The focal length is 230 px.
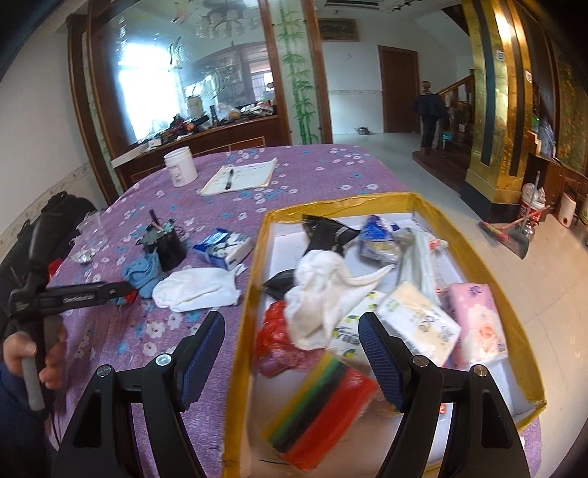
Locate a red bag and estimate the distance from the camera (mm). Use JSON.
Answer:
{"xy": [273, 334], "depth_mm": 172}

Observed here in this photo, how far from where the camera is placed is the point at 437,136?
2.476 m

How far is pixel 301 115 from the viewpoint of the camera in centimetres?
124.2

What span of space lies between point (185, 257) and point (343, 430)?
0.317 meters

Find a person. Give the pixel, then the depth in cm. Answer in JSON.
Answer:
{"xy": [427, 110], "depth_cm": 203.4}

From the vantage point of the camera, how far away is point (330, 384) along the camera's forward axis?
0.430ft

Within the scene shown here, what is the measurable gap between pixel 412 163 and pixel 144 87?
3.134m

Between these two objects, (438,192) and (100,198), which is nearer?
(100,198)

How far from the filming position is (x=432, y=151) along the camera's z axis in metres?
2.515

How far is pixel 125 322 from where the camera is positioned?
23.4 cm

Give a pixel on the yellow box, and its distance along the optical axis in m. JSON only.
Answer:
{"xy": [253, 293], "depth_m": 0.209}

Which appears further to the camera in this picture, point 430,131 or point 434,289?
point 430,131

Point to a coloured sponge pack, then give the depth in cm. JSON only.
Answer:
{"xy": [323, 408], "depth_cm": 12.3}

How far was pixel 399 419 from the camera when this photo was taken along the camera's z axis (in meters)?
0.121

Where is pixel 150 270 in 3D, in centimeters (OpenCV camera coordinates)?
(-18.3, 2.1, 25.5)

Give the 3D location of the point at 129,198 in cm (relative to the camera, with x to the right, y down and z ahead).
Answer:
(-56.7, -19.7, 63.1)

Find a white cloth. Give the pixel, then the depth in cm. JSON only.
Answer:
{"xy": [319, 293], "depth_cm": 15.6}

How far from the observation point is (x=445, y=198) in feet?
5.935

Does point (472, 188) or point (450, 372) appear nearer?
point (450, 372)

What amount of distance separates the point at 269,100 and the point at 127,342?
137.9cm

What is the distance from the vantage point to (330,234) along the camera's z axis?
0.810ft

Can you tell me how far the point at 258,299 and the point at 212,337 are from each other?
13.0 cm
